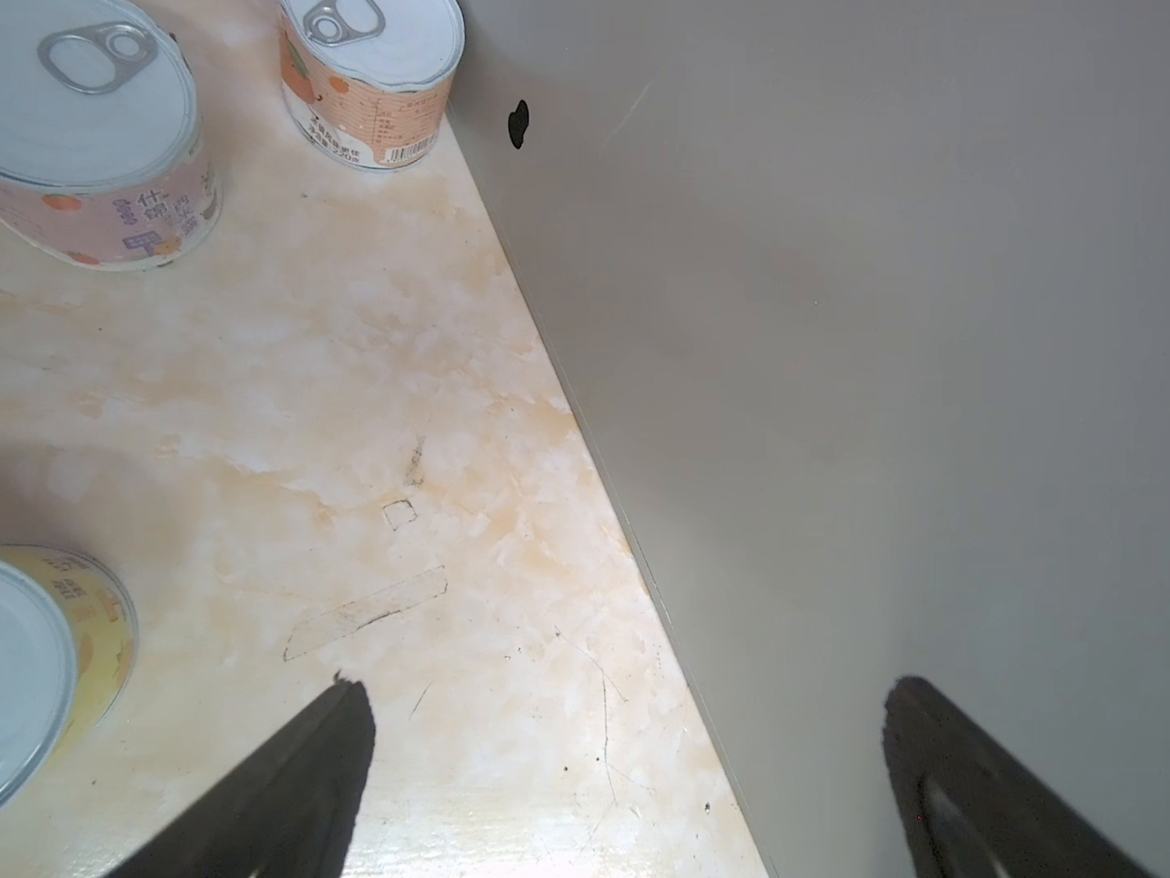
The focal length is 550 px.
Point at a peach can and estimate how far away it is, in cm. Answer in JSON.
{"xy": [371, 38], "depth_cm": 23.3}
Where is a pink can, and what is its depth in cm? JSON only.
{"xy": [33, 71], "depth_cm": 17.6}
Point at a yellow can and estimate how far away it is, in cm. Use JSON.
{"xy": [76, 580], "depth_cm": 17.6}
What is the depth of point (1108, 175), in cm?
10.2
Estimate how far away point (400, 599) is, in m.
0.25
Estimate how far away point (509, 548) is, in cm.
27.9
